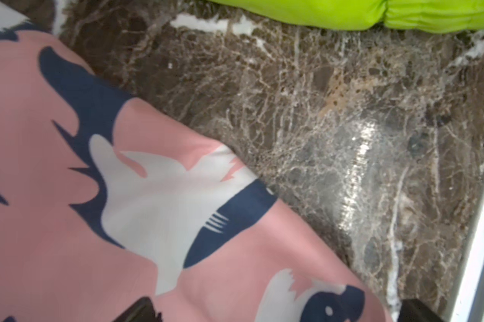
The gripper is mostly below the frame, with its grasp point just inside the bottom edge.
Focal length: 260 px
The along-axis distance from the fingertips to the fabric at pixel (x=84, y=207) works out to 3.4 centimetres.
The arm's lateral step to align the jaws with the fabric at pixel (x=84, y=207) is 8.9 centimetres to the left.
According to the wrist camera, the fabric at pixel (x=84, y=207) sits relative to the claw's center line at 1.9 centimetres up.
